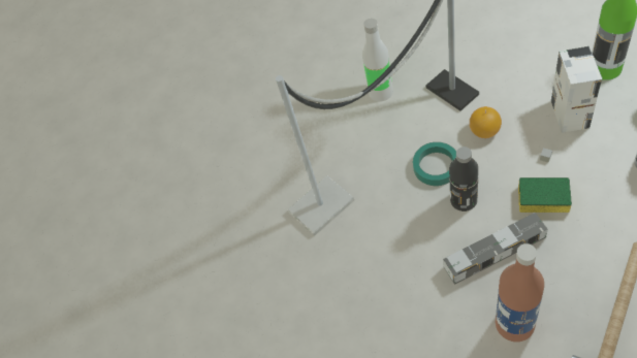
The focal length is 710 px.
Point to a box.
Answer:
[495,248]

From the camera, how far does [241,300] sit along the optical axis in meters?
1.48

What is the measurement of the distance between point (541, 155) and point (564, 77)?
17.2 centimetres

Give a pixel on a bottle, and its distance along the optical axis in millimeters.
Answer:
(519, 296), 1173 millimeters

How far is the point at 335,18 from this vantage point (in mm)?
1889

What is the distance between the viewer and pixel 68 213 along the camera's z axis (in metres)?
1.68

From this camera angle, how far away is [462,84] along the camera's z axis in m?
1.68

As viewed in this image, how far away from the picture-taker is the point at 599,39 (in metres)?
1.55

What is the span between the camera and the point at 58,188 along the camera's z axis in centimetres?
173.1

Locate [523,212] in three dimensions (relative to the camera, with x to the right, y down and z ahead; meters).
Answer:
(0.433, 0.069, 1.476)

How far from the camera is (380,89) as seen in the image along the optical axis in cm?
167.0

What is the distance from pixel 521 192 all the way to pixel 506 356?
1.141 ft

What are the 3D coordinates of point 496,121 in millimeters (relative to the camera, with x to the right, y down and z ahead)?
(392, -128, 1550)

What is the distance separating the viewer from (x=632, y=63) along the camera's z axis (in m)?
1.64

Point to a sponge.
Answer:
(544, 195)
